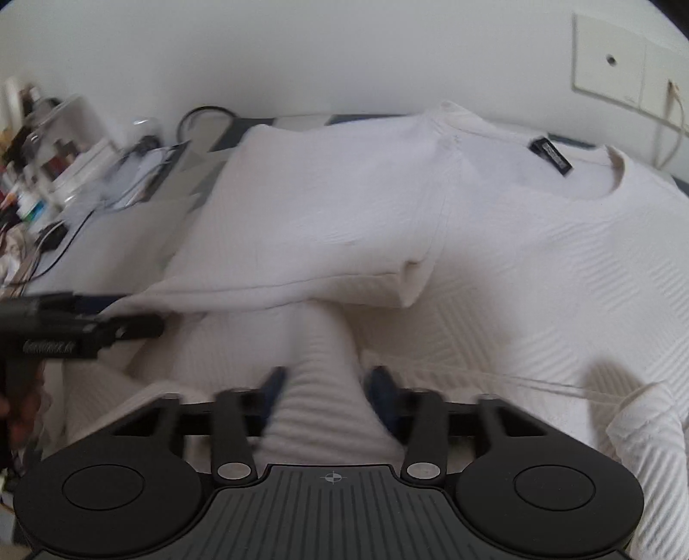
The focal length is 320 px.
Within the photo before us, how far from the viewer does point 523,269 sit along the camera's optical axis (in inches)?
7.75

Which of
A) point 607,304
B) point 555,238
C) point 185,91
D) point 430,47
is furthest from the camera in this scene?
point 185,91

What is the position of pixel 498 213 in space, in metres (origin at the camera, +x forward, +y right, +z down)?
(0.228, 0.126, -0.069)

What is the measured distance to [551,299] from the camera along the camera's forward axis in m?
0.18

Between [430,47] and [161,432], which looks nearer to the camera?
[161,432]

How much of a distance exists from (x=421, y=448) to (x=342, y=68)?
414 mm

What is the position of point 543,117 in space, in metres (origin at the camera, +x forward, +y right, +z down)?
(0.266, 0.231, -0.207)

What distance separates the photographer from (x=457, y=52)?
252mm

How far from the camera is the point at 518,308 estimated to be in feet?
0.60

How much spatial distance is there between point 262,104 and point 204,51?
138mm

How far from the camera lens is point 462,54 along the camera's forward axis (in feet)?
0.82

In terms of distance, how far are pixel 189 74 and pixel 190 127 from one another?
0.383ft

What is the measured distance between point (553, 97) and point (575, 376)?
0.967 ft

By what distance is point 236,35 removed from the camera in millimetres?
316

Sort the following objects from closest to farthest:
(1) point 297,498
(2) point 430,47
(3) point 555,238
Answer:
(1) point 297,498
(3) point 555,238
(2) point 430,47

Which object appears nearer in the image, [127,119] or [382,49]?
[382,49]

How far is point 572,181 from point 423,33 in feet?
0.71

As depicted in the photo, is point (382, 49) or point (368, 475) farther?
point (382, 49)

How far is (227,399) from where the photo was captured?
0.288 ft

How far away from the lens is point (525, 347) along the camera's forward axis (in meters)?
0.17

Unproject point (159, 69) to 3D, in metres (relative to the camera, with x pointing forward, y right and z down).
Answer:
(0.395, -0.322, -0.412)

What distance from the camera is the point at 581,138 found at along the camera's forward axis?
25.7cm
